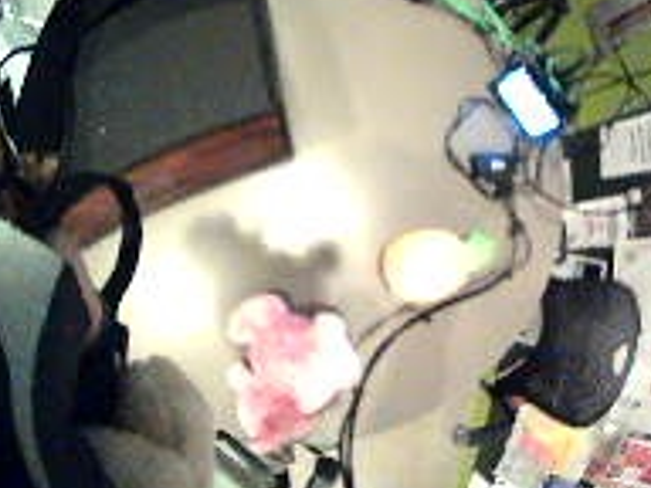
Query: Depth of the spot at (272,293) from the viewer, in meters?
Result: approximately 0.332 m
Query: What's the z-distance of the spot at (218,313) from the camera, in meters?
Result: approximately 0.325 m
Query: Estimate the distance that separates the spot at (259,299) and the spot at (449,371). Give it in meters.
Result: approximately 0.280 m
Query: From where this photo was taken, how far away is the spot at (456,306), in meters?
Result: approximately 0.361 m
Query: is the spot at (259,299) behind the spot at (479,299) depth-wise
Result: no
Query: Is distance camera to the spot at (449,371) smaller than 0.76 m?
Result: yes
